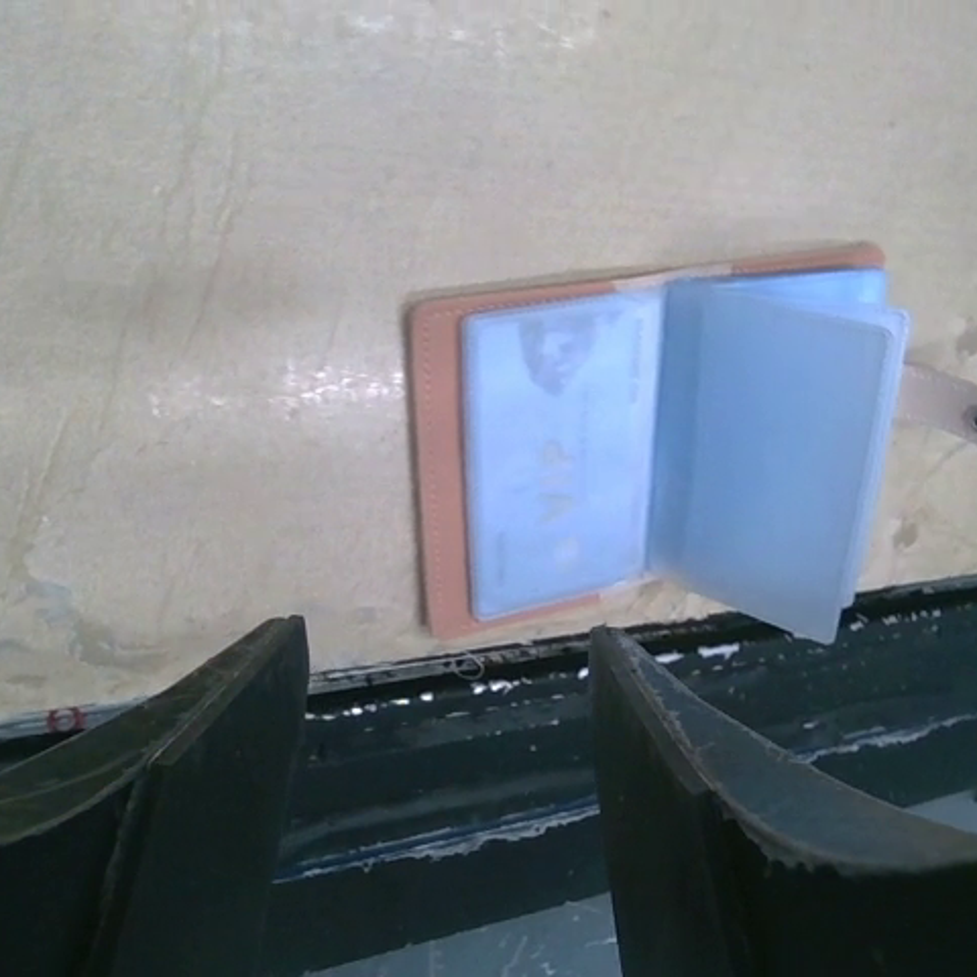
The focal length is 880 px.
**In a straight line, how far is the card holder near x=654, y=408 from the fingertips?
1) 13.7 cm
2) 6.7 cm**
1

